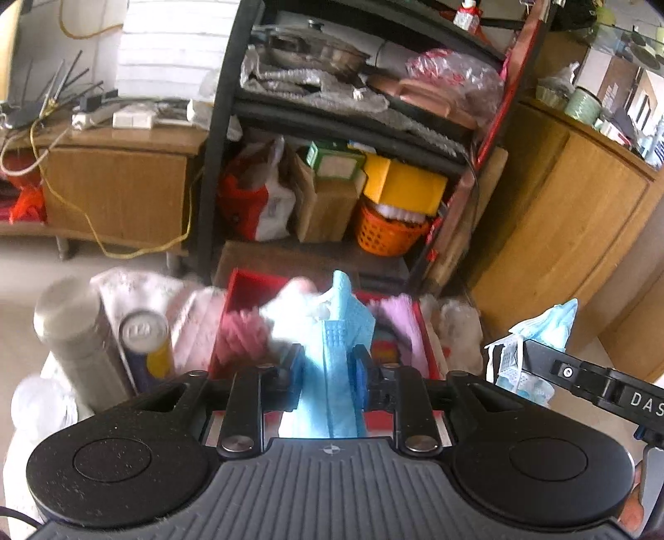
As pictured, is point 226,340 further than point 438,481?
Yes

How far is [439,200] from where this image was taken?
2.500 ft

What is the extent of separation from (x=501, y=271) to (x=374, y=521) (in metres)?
0.91

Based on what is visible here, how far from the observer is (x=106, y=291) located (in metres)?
0.38

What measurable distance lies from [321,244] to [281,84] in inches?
18.11

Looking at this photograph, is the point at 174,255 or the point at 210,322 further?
the point at 174,255

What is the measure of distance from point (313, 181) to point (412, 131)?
10.45 inches

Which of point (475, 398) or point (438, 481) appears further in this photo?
point (475, 398)

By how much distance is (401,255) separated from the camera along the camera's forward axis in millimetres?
940

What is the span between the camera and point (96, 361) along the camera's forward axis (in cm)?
18.9

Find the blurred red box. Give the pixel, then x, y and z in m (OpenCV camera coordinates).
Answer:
(233,299), at (-0.129, 0.025, 0.393)

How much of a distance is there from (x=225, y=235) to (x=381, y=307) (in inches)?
20.29

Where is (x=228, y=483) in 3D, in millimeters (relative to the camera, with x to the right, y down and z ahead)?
(-20, 39, 48)

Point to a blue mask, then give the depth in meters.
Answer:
(332, 357), 0.124 meters

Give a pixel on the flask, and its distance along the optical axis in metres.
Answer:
(79, 345), 0.165 metres

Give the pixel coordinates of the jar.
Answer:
(37, 407)

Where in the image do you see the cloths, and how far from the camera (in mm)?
[286, 316], 323 mm

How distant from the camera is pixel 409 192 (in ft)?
2.40

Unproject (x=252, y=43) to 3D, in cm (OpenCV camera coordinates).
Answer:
(-14.5, -43.2, 43.2)

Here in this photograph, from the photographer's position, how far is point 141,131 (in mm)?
538

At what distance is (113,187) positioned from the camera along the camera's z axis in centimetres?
54.2

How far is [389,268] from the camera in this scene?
87.6cm
